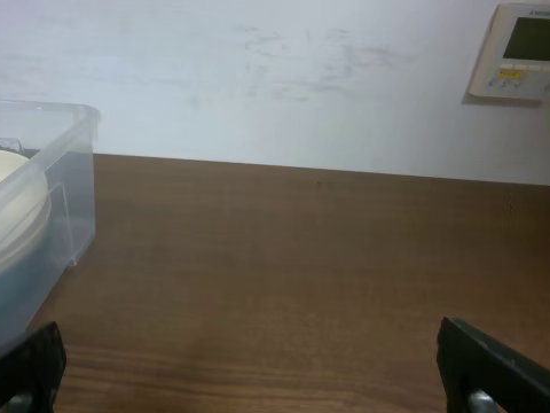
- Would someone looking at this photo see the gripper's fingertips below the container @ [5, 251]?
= yes
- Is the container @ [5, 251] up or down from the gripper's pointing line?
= down
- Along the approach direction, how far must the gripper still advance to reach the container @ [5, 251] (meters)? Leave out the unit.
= 0.144
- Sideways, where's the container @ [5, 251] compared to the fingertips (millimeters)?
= 163 left
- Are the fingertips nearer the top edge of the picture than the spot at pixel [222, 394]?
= yes
